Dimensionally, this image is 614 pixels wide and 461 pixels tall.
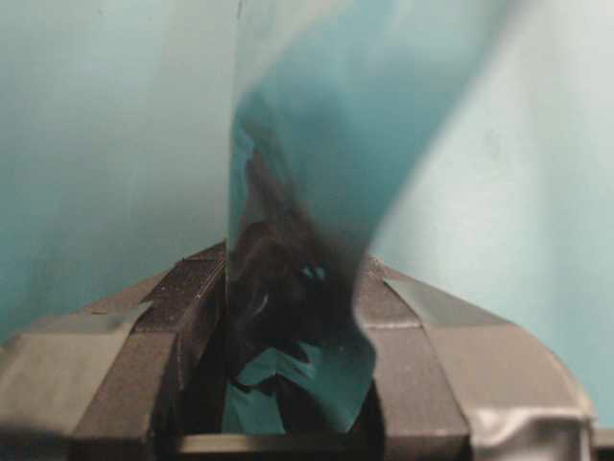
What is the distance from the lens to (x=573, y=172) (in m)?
0.185

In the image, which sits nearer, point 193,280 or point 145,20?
point 193,280

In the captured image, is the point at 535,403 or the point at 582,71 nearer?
the point at 535,403

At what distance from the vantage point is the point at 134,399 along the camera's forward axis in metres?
0.074

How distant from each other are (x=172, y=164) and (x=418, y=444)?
0.415 ft

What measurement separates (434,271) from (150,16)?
122mm

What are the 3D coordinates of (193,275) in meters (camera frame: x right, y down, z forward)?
(-0.019, 0.009, 0.115)

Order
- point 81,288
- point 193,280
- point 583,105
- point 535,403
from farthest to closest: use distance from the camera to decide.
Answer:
point 583,105 > point 81,288 > point 193,280 > point 535,403

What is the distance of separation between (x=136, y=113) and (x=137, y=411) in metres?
0.127

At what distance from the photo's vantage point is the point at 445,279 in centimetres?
16.7

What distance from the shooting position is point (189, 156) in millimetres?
177

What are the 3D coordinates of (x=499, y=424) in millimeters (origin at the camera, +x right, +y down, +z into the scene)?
(23, 22, 68)

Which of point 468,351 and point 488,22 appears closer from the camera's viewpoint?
point 468,351

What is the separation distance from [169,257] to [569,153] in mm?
125

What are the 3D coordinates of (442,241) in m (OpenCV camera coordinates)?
(0.041, 0.004, 0.172)

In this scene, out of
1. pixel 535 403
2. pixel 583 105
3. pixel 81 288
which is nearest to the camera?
pixel 535 403

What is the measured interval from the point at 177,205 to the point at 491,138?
98 millimetres

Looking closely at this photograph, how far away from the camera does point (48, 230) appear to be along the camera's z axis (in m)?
0.165

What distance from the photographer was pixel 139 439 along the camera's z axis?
0.222 ft

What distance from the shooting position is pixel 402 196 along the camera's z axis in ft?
0.577

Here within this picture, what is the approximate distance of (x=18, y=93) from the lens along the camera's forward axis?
0.182 meters

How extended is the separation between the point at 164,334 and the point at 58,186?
0.099 m

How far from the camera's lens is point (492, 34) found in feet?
0.672
